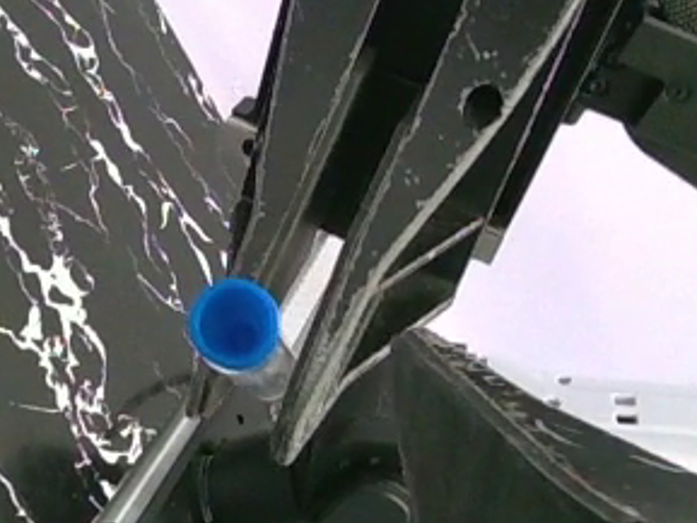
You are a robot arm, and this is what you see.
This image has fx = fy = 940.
Relative to the camera, the surface at (534, 196) sits at a depth of 28.5 in.
The estimated depth of the surface at (1, 507) from the camera is 14.7 in.
Seen from the camera, the surface at (47, 297) lies at a depth of 17.3 in.
